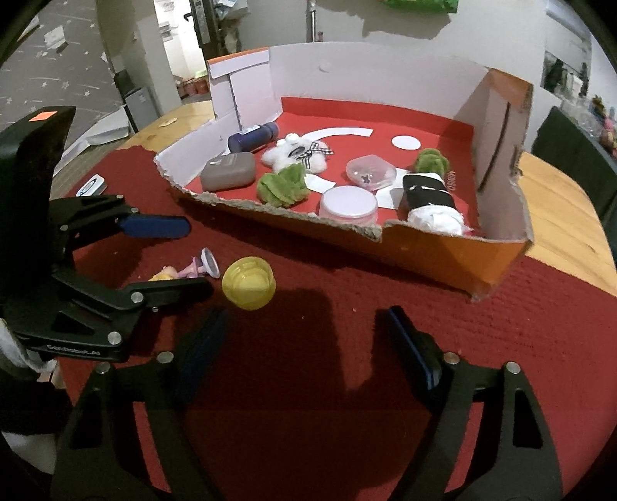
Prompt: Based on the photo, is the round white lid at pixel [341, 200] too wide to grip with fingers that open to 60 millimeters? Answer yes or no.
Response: No

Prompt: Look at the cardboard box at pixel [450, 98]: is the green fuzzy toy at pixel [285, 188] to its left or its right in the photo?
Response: left

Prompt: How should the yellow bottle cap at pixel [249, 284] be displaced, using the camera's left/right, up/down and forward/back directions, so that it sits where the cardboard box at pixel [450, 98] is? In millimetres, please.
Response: right: 190, then up: 187, then forward: 50

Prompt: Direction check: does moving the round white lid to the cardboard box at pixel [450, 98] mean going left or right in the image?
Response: right

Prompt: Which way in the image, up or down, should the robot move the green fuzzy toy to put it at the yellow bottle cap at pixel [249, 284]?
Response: down

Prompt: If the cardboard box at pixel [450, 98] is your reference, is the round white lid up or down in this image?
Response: down

